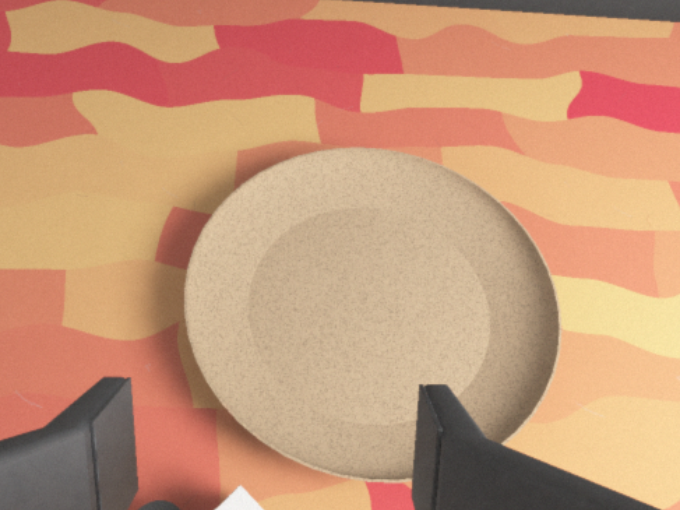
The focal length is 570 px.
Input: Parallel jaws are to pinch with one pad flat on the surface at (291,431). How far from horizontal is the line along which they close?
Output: 64 deg
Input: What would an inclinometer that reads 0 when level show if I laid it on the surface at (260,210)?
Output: 26 deg
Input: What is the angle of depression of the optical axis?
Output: 56 deg
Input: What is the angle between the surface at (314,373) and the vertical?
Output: 90 deg
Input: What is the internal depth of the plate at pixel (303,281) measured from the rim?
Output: 18 millimetres
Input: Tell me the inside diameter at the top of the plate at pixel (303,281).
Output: 195 millimetres
